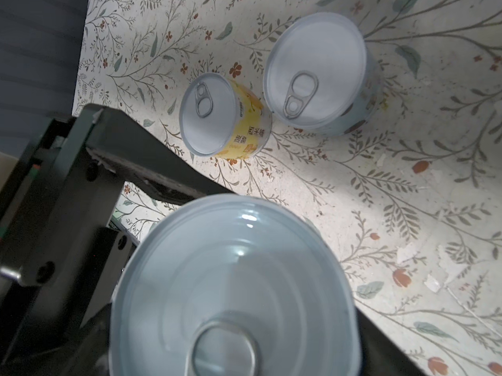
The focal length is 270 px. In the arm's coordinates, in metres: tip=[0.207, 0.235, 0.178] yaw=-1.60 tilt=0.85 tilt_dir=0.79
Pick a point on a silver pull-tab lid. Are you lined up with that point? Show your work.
Silver pull-tab lid: pixel (221, 359)
Spot straight below the gripper: (227, 318)
Offset right in the image ≈ 0.009 m (measured in the arm's xy plane; from this camera angle, the point appears left of the landing spot)
Offset up in the image ≈ -0.004 m
Image right, in the arm's axes = (cos(yaw), sin(yaw)) = (cos(-1.60), sin(-1.60)) = (-0.029, -1.000)
Image up, in the arm's axes = (-sin(yaw), cos(yaw)) = (1.000, -0.029)
Move = offset right × image right + offset up × image up = 0.009 × (-0.029, -1.000) + (-0.004) × (1.000, -0.029) = (-0.004, -0.009) m
Target = tip + move = (0.207, 0.235) + (-0.004, -0.009) = (0.203, 0.226) m
Distance to move = √((-0.004)² + (-0.009)²) = 0.010 m
Lined up (within 0.02 m)? 0.010 < 0.02, so yes
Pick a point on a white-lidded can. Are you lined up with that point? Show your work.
White-lidded can: pixel (321, 79)
Spot straight below the gripper: (227, 318)
Offset right in the image ≈ -0.001 m
Offset up in the image ≈ 0.114 m
Image right, in the arm's axes = (cos(yaw), sin(yaw)) = (cos(-1.60), sin(-1.60)) = (-0.029, -1.000)
Image up, in the arm's axes = (-sin(yaw), cos(yaw)) = (1.000, -0.029)
Move = offset right × image right + offset up × image up = -0.001 × (-0.029, -1.000) + 0.114 × (1.000, -0.029) = (0.114, -0.002) m
Target = tip + move = (0.207, 0.235) + (0.114, -0.002) = (0.321, 0.233) m
Distance to move = √(0.114² + (-0.002)²) = 0.114 m
Lined up (within 0.02 m)? 0.114 ≥ 0.02, so no
